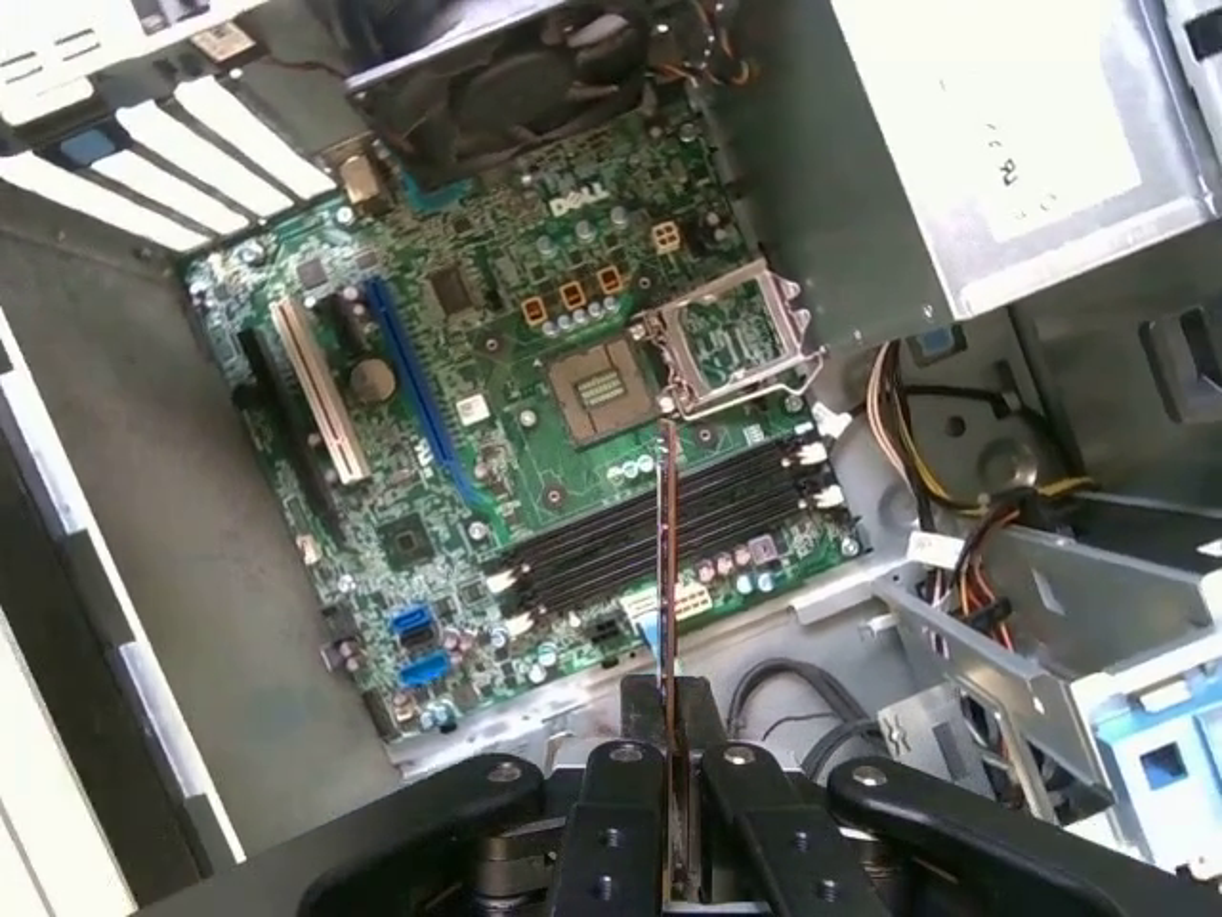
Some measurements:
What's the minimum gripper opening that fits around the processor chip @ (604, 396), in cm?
4.0cm.
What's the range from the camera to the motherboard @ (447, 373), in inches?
13.6in.
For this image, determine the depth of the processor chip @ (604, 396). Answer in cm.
34.6cm.
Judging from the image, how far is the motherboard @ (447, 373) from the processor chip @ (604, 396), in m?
0.073m.
